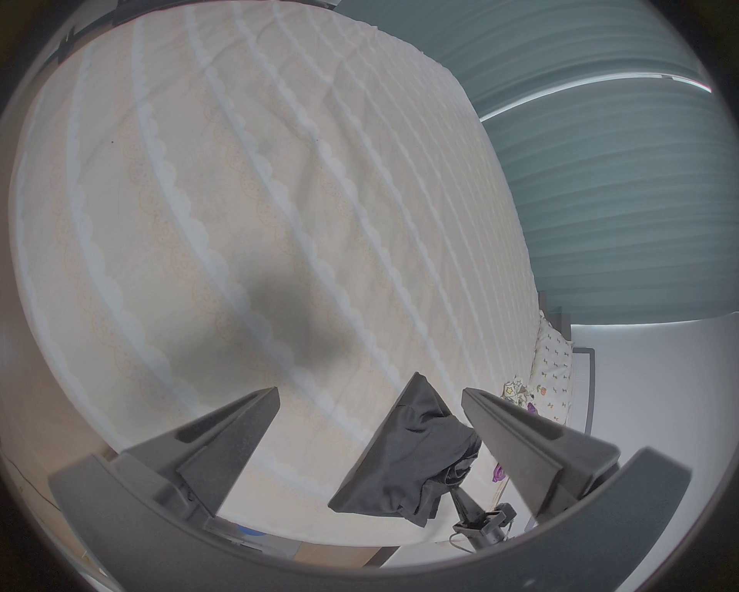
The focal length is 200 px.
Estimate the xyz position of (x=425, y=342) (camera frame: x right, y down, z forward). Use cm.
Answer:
(8.0, 6.4, 27.2)

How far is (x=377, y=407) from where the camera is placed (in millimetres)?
210

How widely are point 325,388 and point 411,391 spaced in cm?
12.0

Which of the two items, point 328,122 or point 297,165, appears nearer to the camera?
point 297,165

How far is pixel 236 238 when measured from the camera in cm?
13.1

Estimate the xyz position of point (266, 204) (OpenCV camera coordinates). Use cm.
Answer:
(-8.5, -7.7, 14.6)

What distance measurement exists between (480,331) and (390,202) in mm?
337

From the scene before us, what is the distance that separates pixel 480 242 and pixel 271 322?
0.47m

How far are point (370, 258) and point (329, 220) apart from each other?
6.0 cm

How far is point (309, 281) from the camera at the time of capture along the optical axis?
0.17 metres

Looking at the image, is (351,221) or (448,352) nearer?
(351,221)

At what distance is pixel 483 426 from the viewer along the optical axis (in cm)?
7.1

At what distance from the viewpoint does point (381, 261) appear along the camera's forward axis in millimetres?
225

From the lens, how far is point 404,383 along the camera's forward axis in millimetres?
241

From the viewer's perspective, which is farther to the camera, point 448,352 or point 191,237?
point 448,352

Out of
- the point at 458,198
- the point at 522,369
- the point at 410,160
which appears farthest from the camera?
the point at 522,369

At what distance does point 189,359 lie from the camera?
10.6 cm

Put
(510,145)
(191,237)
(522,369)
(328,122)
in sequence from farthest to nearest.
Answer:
(510,145) → (522,369) → (328,122) → (191,237)

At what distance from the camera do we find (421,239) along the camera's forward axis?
276 mm

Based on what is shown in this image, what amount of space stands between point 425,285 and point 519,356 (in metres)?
0.75

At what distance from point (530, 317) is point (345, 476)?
3.816 ft

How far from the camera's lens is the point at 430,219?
29.8 centimetres

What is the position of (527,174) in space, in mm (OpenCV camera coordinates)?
(1041, -797, 960)
